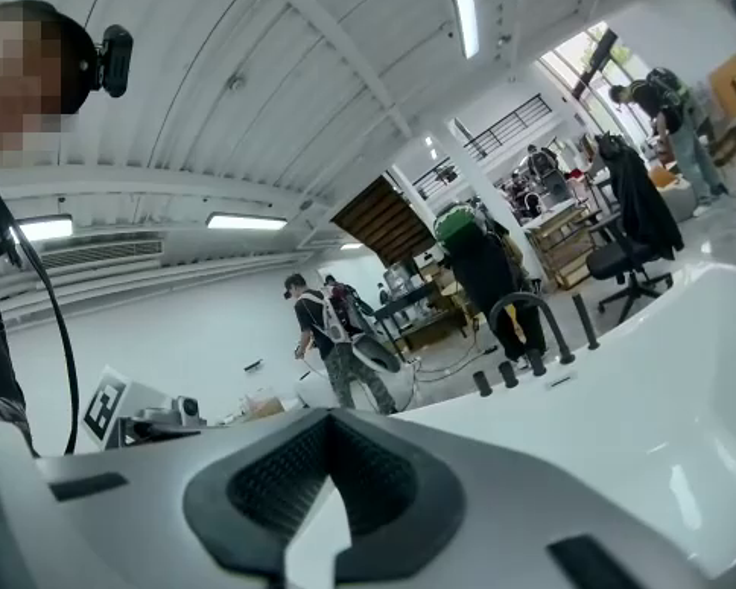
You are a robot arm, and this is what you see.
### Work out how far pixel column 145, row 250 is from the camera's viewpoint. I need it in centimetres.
It's roughly 155.2 cm from the lens.

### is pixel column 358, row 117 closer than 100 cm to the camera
nope

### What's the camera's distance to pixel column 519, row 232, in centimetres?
252.7 cm, roughly.

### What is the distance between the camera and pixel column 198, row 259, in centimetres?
256.0 cm.

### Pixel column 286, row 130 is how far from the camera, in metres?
The depth is 1.756 m.

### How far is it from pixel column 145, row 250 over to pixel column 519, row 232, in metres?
Around 4.046 m, point to point.

